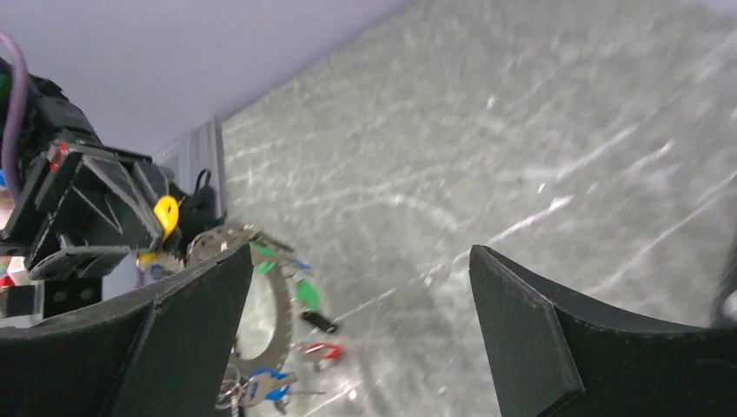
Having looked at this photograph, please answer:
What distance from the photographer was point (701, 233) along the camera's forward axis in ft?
1.10

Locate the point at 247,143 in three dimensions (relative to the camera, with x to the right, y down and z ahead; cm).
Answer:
(-23.6, -11.6, 69.3)

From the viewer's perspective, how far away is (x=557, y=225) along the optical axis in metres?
0.39

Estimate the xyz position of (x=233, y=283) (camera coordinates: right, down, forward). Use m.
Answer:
(-0.050, 0.027, 0.132)

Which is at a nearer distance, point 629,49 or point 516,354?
point 516,354

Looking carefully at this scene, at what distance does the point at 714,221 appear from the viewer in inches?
13.23

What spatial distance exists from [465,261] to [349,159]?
0.24 meters

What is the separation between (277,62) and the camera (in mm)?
734

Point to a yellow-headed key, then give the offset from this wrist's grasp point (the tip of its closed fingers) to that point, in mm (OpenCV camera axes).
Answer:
[164, 213], offset (-121, -15, 77)

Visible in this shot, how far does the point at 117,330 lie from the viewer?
73mm

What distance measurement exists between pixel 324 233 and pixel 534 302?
437mm

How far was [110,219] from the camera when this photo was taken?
0.24 m

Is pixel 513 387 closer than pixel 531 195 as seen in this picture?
Yes

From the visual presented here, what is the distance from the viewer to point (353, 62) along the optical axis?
684mm

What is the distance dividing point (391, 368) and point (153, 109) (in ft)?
2.18

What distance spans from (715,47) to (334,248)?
19.63 inches

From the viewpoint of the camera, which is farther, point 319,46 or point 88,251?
point 319,46

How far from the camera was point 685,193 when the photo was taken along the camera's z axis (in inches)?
14.07
